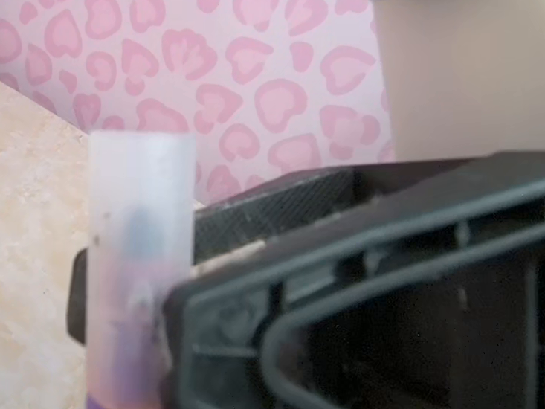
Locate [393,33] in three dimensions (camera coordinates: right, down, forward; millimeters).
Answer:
(29, -42, 143)

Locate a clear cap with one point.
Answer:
[137, 249]

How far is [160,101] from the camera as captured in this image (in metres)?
0.755

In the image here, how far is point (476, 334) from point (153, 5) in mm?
699

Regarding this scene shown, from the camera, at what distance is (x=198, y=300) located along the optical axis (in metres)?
0.066

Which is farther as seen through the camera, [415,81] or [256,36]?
[256,36]

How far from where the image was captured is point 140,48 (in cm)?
72.9

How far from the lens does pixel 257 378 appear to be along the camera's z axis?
0.073 m

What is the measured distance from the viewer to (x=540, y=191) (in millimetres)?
92

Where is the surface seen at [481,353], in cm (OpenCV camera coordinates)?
(3.4, 2.4, 10.2)

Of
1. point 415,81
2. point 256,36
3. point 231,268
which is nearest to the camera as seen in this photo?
point 231,268

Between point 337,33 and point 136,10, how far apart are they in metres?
0.286

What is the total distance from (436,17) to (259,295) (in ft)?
0.300

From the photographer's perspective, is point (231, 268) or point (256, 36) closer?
point (231, 268)

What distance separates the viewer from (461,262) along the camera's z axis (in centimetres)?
8.7

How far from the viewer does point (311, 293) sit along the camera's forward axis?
0.258 ft

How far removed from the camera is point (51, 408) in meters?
0.370
